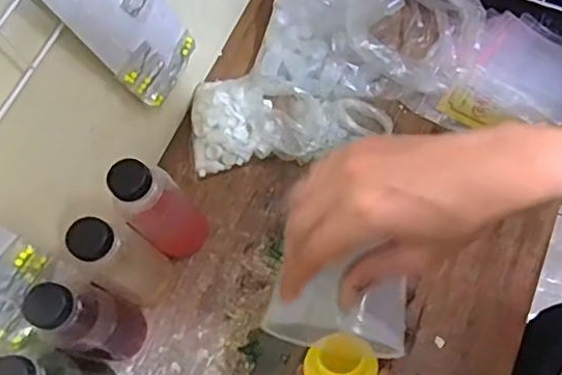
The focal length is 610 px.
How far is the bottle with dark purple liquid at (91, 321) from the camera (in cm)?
63.1
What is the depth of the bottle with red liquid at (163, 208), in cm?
66.9
